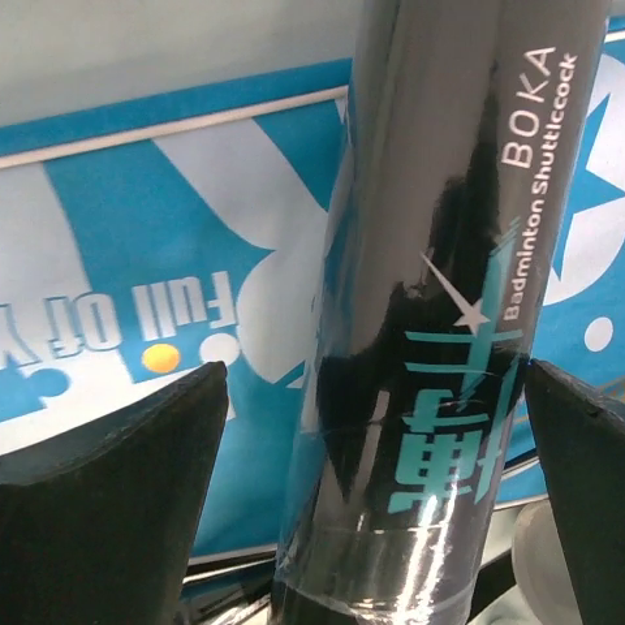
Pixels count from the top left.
**Hey, if I nudge the gripper 2 inches forward, are the fingertips going to end up past the black tube?**
yes

**Which side of the frame should the black tube be slid toward to align with the gripper?**
left

